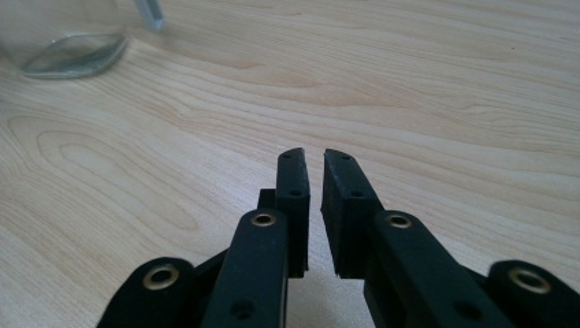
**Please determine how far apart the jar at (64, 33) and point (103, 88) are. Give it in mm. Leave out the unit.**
55

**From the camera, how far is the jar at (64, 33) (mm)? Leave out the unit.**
216

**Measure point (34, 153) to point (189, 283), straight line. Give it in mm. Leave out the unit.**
170

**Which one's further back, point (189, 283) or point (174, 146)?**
point (174, 146)

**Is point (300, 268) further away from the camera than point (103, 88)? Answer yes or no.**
No

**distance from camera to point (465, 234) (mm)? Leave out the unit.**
133

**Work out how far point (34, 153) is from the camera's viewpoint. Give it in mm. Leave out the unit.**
167

